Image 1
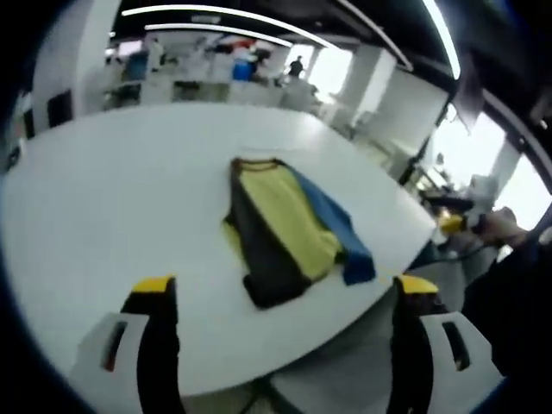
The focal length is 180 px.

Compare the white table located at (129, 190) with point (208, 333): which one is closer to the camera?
Comparing the white table located at (129, 190) and point (208, 333), the smaller distance from the camera belongs to point (208, 333).
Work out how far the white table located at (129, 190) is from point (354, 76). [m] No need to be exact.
The estimated distance from point (354, 76) to the white table located at (129, 190) is 5.03 m.
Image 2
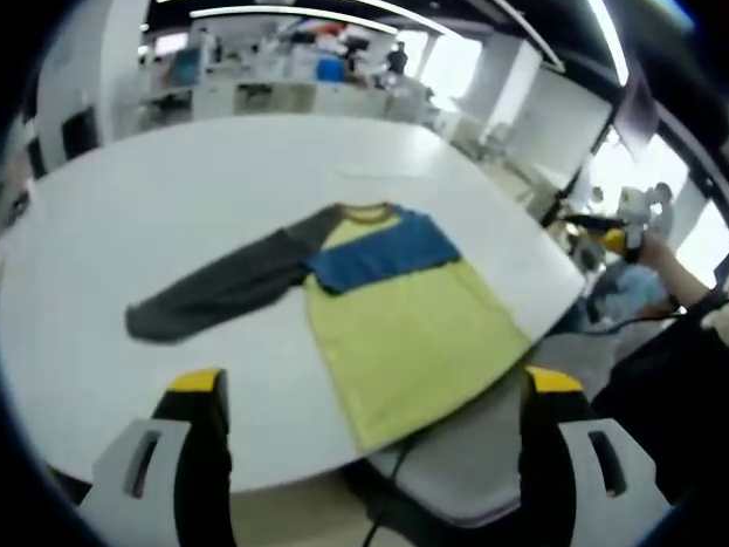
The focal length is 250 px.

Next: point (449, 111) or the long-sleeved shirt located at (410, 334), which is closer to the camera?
In the comparison between point (449, 111) and the long-sleeved shirt located at (410, 334), the closer to the camera is the long-sleeved shirt located at (410, 334).
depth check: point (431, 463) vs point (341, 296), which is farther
Of point (431, 463) and point (341, 296), the one sitting further away is point (341, 296).
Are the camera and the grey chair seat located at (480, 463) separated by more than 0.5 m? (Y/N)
N
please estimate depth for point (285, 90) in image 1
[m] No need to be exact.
Along the camera's viewing axis, point (285, 90) in image 1 is 2.37 m out.
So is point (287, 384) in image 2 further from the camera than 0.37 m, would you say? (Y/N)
N
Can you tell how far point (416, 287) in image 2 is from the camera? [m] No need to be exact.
The estimated depth of point (416, 287) in image 2 from the camera is 0.43 m.
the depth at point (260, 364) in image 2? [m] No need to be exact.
Looking through the camera, point (260, 364) in image 2 is about 0.28 m away.
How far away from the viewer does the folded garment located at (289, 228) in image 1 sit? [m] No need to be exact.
The camera is separated from the folded garment located at (289, 228) in image 1 by 0.38 m.
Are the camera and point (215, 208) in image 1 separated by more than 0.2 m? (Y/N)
Y
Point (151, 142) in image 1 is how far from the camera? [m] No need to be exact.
The distance from the camera to point (151, 142) in image 1 is 0.47 m.
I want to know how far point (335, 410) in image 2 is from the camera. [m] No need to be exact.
The distance between the lens and point (335, 410) in image 2 is 0.27 m.
